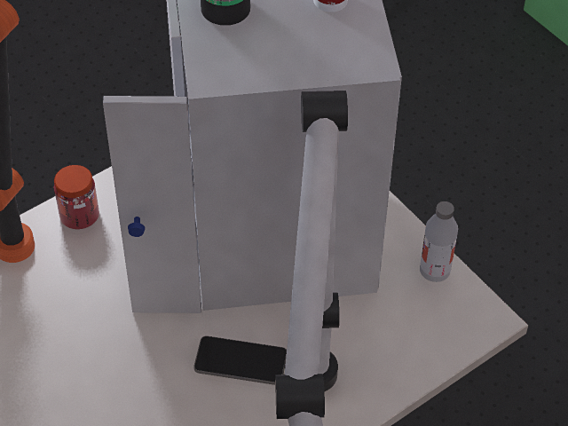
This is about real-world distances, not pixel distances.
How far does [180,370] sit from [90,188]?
0.376 metres

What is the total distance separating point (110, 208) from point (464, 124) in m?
1.376

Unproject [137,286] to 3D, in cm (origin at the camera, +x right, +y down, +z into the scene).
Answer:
(-25.0, 12.5, 228.7)

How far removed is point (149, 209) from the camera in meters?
2.123

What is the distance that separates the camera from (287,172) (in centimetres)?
209.3

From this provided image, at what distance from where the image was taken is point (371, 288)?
2373 millimetres

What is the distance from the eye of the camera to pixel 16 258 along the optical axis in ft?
7.893

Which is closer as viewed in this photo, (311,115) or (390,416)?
(311,115)

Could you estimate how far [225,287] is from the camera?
2311 mm

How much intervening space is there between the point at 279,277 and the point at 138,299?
24.5 cm

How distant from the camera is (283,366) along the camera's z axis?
7.470 feet

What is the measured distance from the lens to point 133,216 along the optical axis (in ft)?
7.011

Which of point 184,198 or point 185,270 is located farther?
point 185,270

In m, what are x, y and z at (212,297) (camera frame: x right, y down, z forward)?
(-0.124, 0.147, 2.330)

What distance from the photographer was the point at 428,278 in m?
2.398

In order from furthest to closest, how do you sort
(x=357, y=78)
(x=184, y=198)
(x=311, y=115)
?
(x=184, y=198), (x=357, y=78), (x=311, y=115)

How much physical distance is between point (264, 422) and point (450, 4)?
78.07 inches
